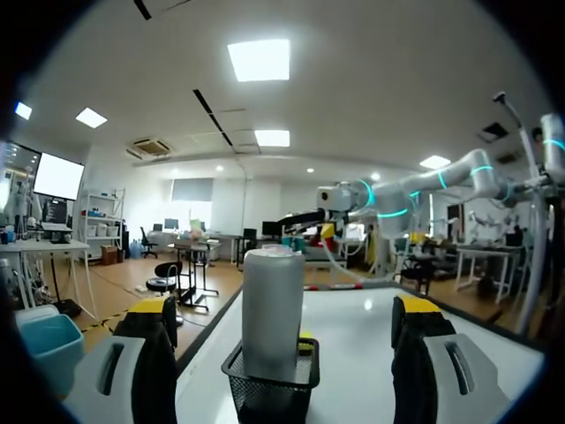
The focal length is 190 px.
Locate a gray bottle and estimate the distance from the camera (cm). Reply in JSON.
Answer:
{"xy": [272, 309], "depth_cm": 11.9}

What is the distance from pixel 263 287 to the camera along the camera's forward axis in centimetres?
12.1

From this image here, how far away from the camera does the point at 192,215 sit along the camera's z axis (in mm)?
4749

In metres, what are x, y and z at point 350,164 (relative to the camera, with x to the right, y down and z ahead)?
(1.481, -1.261, 4.087)

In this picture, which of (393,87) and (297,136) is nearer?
(393,87)

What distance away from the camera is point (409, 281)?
2635 mm

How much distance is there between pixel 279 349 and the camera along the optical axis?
118 millimetres

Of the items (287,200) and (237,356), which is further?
(287,200)

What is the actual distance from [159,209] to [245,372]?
6018mm

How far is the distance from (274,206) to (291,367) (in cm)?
472.1

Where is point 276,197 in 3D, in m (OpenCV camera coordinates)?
(-0.261, -0.549, 4.839)

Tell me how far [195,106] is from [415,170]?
491.5 centimetres

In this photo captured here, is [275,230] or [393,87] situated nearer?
[393,87]

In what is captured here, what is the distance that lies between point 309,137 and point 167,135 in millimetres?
2678

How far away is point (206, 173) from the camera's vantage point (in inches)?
187.12

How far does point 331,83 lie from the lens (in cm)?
169.7

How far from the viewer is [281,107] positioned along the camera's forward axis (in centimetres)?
226.6

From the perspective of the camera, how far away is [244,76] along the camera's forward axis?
155.5cm
